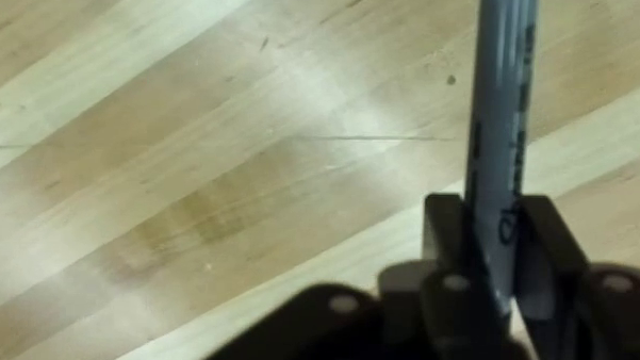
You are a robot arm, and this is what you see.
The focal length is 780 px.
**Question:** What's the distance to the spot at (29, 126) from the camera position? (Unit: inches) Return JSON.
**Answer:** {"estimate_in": 12.2}

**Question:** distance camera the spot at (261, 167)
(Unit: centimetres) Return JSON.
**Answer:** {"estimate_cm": 30.7}

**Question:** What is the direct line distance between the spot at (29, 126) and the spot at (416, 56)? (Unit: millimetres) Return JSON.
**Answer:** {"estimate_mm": 153}

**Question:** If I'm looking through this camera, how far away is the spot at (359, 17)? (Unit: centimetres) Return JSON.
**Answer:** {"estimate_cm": 27.5}

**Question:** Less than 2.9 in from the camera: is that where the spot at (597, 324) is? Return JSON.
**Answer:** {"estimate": false}

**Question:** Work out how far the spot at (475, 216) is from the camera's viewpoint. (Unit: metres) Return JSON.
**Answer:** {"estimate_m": 0.156}

